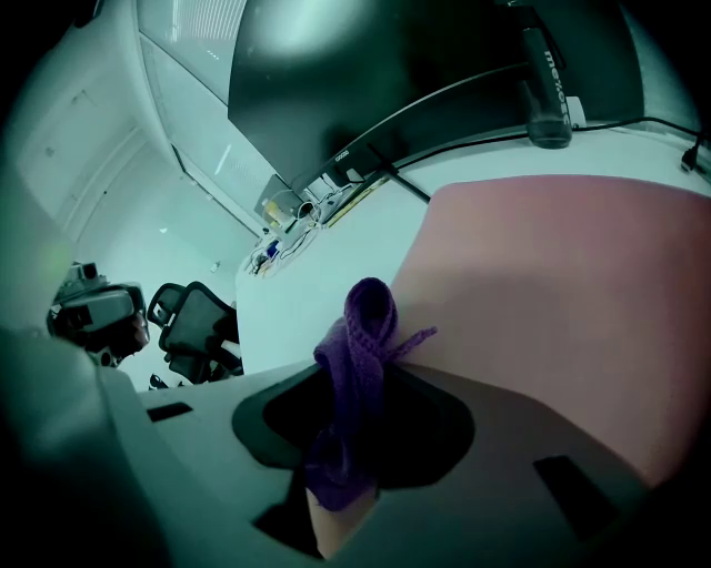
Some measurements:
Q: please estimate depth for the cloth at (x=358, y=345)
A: 8.1 cm
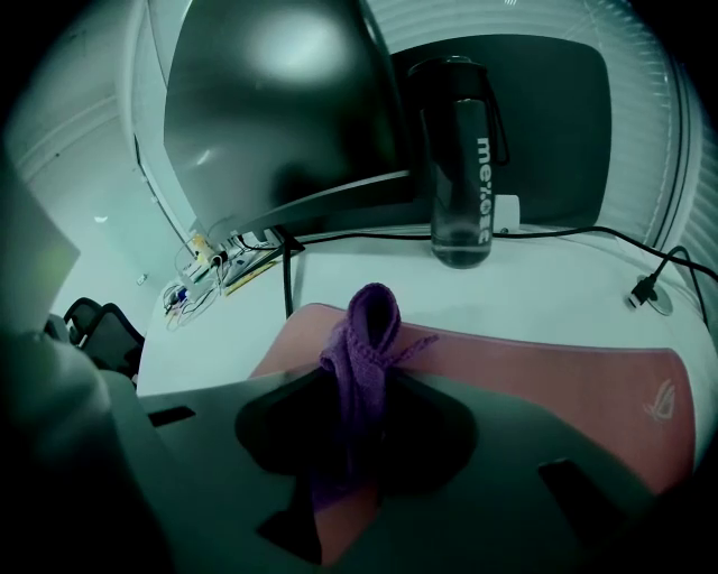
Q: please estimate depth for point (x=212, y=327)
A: 26.1 cm
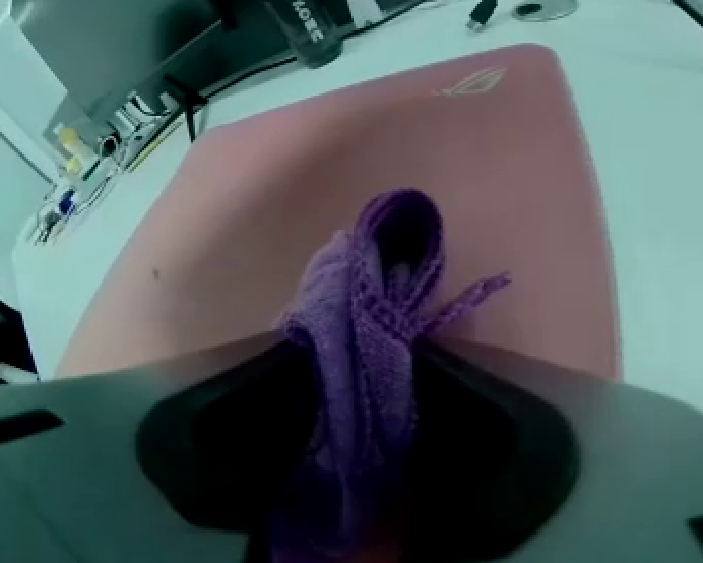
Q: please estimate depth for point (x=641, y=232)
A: 10.2 cm
